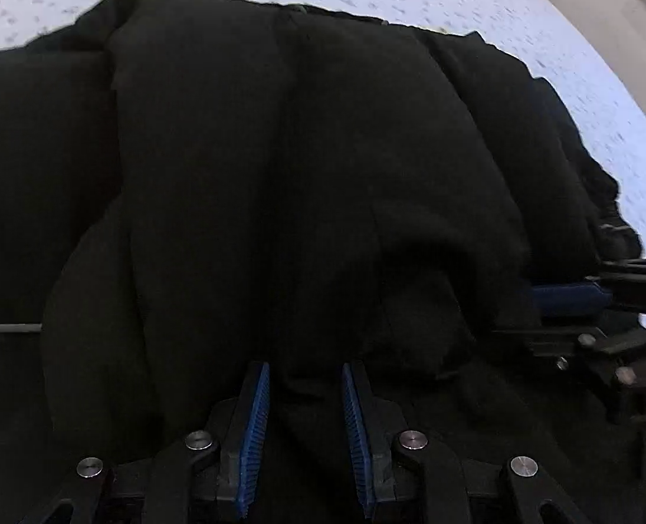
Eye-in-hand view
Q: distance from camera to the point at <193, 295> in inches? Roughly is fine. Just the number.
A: 4
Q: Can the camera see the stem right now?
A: nope
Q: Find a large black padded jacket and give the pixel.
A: <256, 139>
